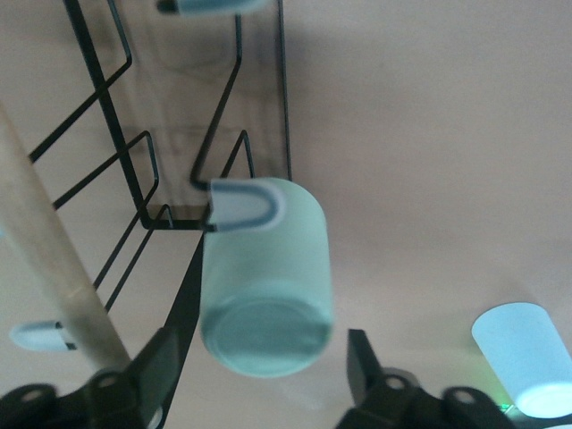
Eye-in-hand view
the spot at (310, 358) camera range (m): 0.150
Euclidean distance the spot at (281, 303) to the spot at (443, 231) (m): 0.216
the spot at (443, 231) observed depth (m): 0.301
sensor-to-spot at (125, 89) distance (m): 0.243
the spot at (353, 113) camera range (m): 0.246
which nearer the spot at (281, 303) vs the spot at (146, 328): spot at (281, 303)
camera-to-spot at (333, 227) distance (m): 0.304
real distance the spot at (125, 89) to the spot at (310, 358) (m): 0.218
